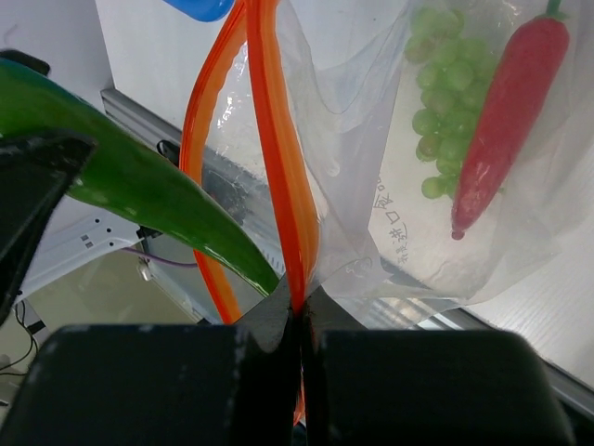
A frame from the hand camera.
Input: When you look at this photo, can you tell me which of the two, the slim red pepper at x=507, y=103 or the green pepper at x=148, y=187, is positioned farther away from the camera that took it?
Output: The slim red pepper.
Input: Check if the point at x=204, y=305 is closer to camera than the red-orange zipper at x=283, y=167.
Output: No.
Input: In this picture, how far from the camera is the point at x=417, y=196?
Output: Approximately 35.7 centimetres.
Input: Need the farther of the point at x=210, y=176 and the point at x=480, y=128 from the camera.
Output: The point at x=210, y=176.
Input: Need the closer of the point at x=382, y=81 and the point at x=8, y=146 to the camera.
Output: The point at x=8, y=146.
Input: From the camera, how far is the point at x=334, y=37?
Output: Approximately 34.1 centimetres.
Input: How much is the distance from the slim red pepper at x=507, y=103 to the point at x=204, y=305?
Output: Approximately 80.1 centimetres.
